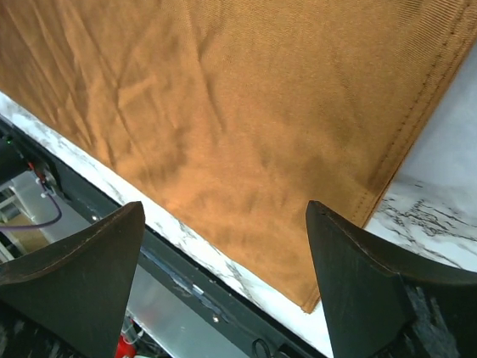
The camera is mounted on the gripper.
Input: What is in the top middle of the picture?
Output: It is a piece of brown cloth with a stitched hem.
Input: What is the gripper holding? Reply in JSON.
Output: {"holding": null}
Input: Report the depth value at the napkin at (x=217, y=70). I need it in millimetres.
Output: 176
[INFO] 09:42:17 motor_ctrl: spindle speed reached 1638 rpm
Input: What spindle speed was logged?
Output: The logged spindle speed was 1638 rpm.
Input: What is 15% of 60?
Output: 15% of 60 is 9.
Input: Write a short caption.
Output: An open gripper hovers above a brown cloth on a white marbled surface.
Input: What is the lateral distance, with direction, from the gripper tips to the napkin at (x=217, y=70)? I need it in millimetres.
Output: left: 4
